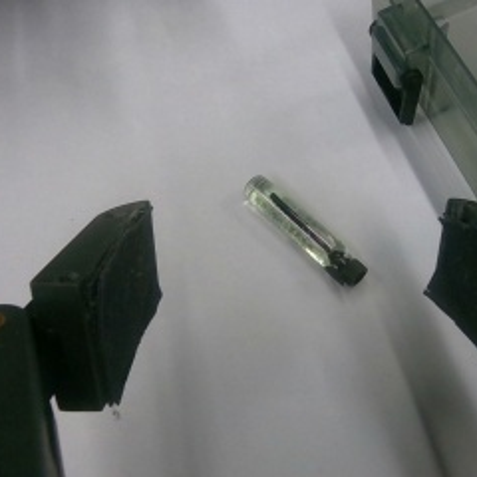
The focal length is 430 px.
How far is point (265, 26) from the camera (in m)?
0.187
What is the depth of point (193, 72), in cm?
18.8
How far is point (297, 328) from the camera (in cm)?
13.8
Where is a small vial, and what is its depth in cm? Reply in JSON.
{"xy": [267, 199], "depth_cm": 14.7}
